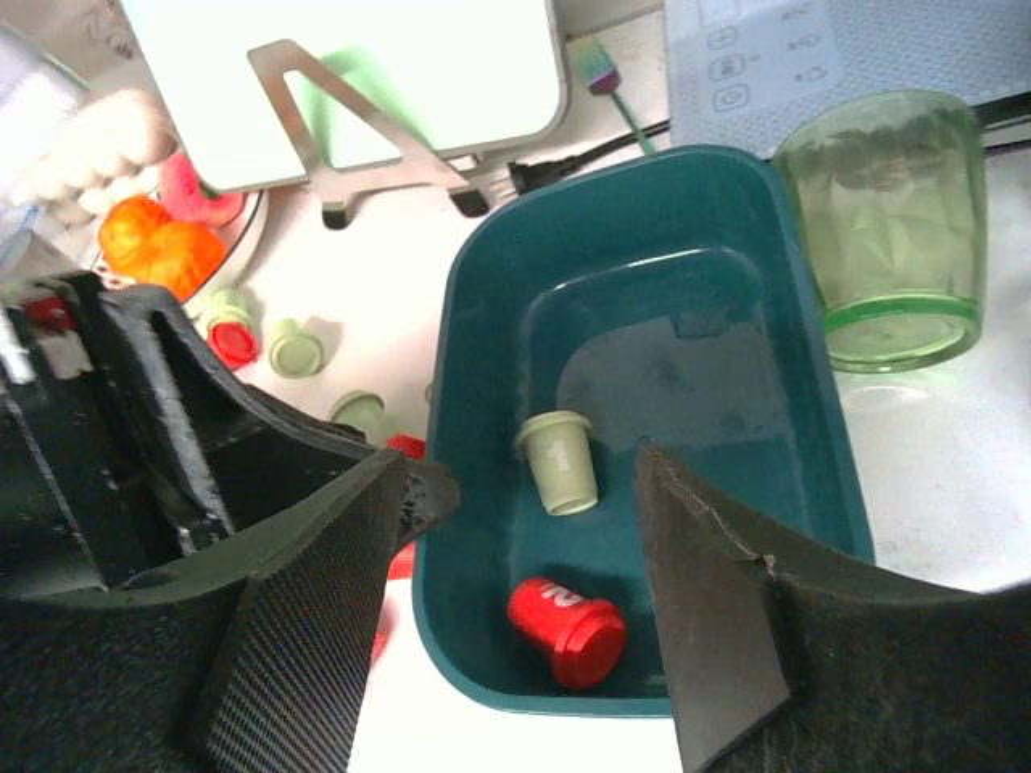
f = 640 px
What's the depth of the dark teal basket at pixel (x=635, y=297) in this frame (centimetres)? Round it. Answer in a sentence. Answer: In this image, the depth of the dark teal basket at pixel (x=635, y=297) is roughly 35 centimetres.
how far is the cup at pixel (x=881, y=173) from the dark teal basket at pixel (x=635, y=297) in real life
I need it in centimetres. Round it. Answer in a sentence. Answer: The distance from the dark teal basket at pixel (x=635, y=297) to the cup at pixel (x=881, y=173) is 13 centimetres.
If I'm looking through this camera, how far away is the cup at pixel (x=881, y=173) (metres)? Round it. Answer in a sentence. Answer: The range from the camera to the cup at pixel (x=881, y=173) is 0.24 metres.
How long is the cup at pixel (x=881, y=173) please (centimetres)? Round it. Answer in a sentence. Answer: Measured along its longest side, the cup at pixel (x=881, y=173) is about 11 centimetres.
